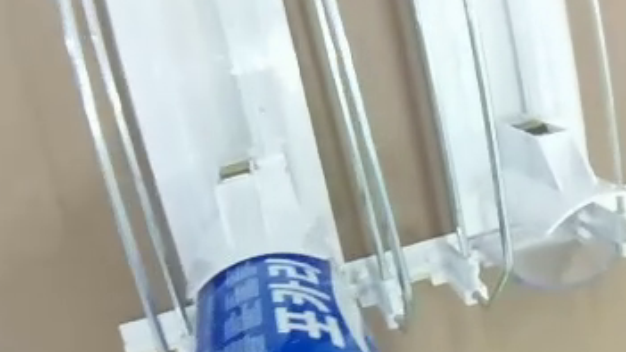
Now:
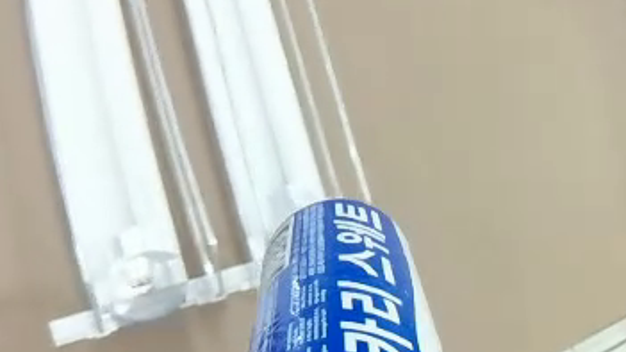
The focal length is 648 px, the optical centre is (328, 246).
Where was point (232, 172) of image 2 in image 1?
[437, 79]
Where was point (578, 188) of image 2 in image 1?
out of view
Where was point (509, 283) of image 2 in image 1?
out of view
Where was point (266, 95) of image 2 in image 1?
out of view
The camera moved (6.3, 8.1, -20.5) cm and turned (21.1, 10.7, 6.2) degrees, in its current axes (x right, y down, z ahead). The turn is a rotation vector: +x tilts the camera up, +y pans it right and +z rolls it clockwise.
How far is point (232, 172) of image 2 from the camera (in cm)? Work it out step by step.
Same point in image 1: (437, 79)
Lens distortion: small
Without the rotation = (437, 79) rotated by (-21.1, -10.7, -6.2) degrees = (307, 318)
Shift in y = 318 - 172 = 146 px
Pixels from centre = 318 - 246 = 72 px
Depth = (focal length * move down - pixels from centre * move ahead) / shift = (648 * 8.1 - 72 * (-20.5)) / 146 = (5248.8 - (-1476)) / 146 = 6724.8 / 146 = 46.1 cm
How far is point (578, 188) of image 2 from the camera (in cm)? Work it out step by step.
Same point in image 1: out of view, so can't triangulate
Depth ≈ 58.1 cm
